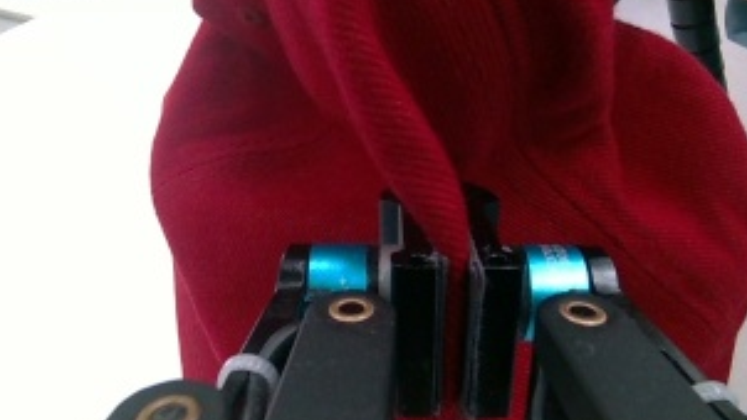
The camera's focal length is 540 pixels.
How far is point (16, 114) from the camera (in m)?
0.363
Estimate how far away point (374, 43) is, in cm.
8.5
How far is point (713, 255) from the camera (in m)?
0.113
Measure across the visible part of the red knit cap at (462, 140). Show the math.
Real size ≈ 14.8 cm
Opposite edges: (156, 142), (745, 139)
Size in the image = √((745 − 156)² + (142 − 139)²) = 589 px
